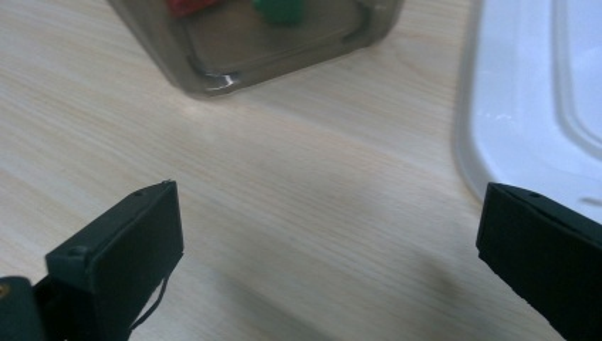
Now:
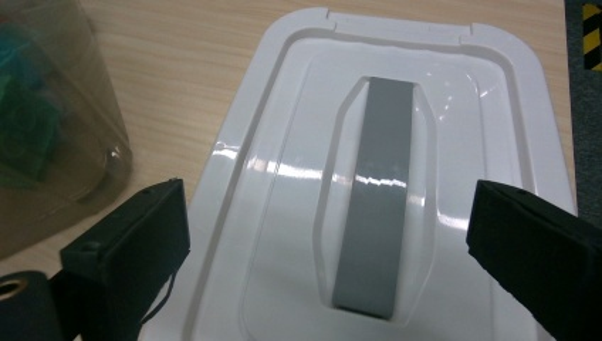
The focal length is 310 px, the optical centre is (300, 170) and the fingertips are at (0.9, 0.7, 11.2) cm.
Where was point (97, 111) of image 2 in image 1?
out of view
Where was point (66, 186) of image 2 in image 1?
[326, 25]
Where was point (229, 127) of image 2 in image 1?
out of view
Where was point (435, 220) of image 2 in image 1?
out of view
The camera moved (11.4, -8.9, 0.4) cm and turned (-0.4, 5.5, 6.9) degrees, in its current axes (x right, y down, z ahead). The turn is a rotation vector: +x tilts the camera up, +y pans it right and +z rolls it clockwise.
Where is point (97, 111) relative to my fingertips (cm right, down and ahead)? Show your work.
Match in image 1: out of view, so can't triangulate
Depth ~ 18.8 cm
Right of the camera ~ -12.5 cm
Down from the camera ~ -3.6 cm
From the fingertips = (right, down, depth) - fingertips = (-12.5, -3.6, 18.8) - (0.9, 0.7, 11.2) = (-13.4, -4.3, 7.6) cm
Between the fingers? no
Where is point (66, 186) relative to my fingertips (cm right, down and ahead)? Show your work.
Match in image 1: (326, 25)
Lens distortion: small
Corrected for the turn = (326, 25) rotated by (0.4, -5.5, -6.9) degrees = (279, 22)
Shift in x = 279 - 66 = 213 px
Pixels from centre = 279 - 300 = -21 px
Depth = (focal length * move right - pixels from centre * move ahead) / shift = (310 * 11.4 - (-21) * 0.4) / 213 = (3534 - (-8.4)) / 213 = 3542.4 / 213 = 16.6 cm
Right of the camera ~ -12.7 cm
Down from the camera ~ 0.9 cm
From the fingertips = (right, down, depth) - fingertips = (-12.7, 0.9, 16.6) - (0.9, 0.7, 11.2) = (-13.6, 0.2, 5.4) cm
Between the fingers? no
